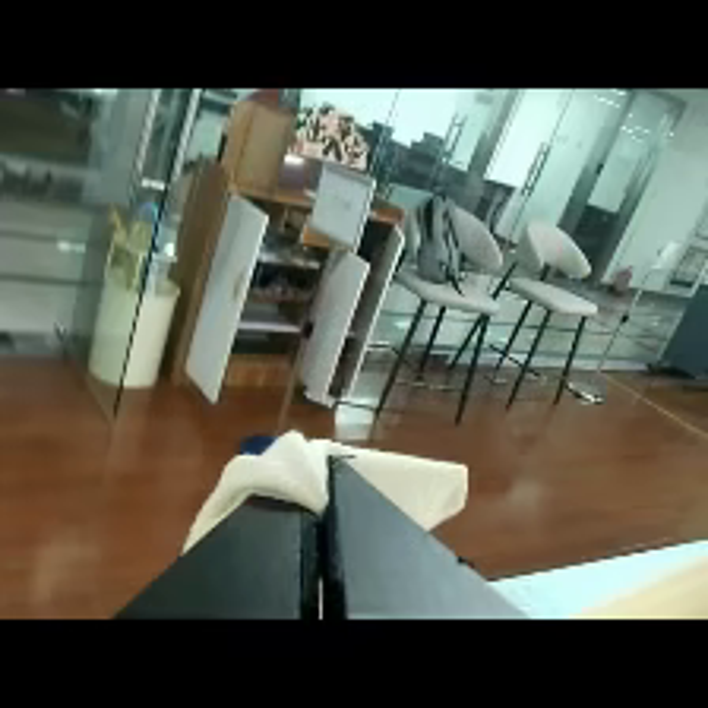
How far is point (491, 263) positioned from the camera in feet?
12.21

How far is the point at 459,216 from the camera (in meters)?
3.66

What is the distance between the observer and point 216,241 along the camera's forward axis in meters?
2.90

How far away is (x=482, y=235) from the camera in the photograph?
3687 mm
